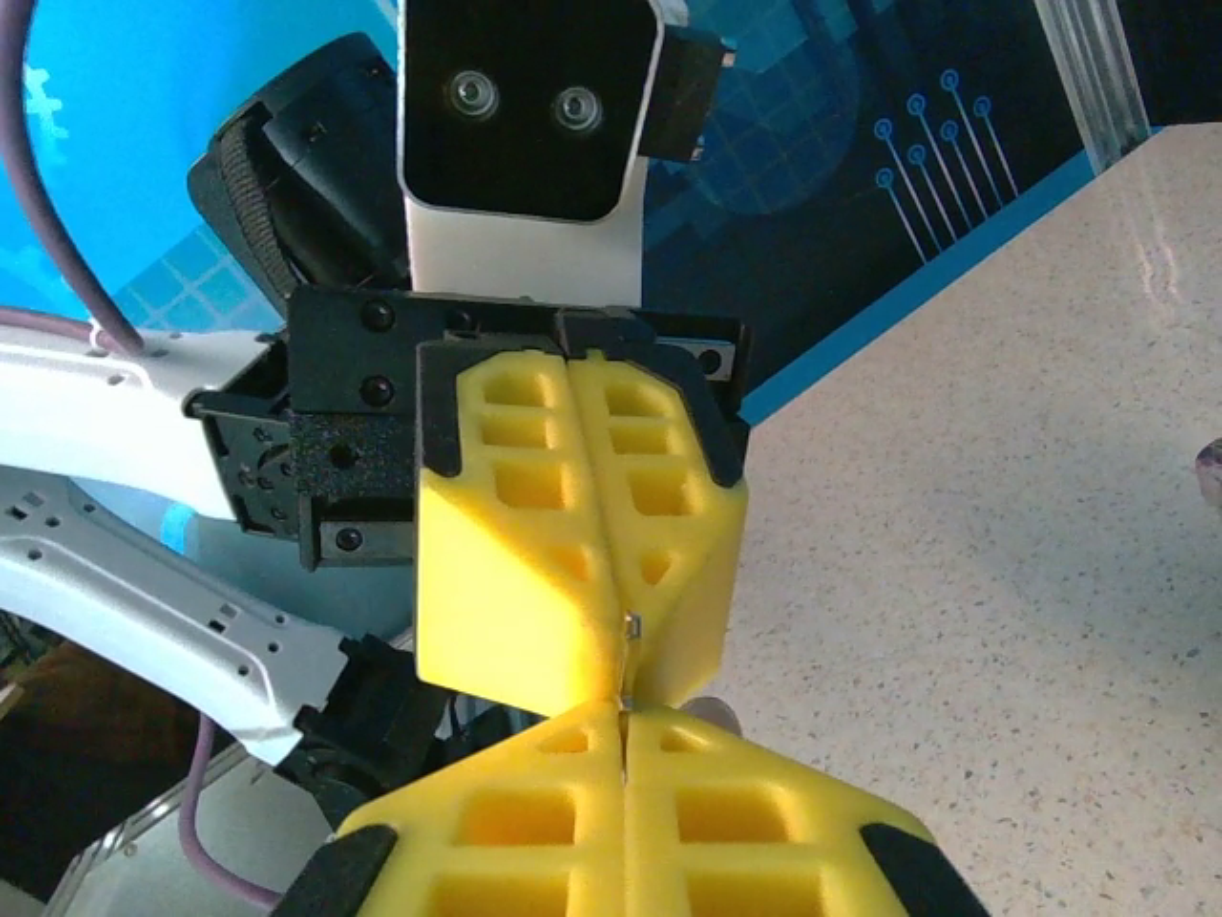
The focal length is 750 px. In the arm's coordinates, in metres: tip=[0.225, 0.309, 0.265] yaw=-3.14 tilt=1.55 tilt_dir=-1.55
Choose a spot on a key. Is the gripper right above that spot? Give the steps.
Key: at (631, 623)
Spot straight below the gripper: (624, 743)
Gap right in the picture ≈ 0.009 m
Gap up in the picture ≈ 0.006 m
Picture right, in the arm's axes = (cos(yaw), sin(yaw)) = (cos(-3.14), sin(-3.14)) = (-1.000, -0.002)
Picture up, in the arm's axes = (-sin(yaw), cos(yaw)) = (0.002, -1.000)
Move = gap right × picture right + gap up × picture up = 0.009 × (-1.000, -0.002) + 0.006 × (0.002, -1.000) = (-0.009, -0.006) m
Goal = tip + move = (0.225, 0.309) + (-0.009, -0.006) = (0.216, 0.303) m
Length of the move = √((-0.009)² + (-0.006)²) = 0.011 m
Lined up (within 0.02 m)? 0.011 < 0.02, so yes
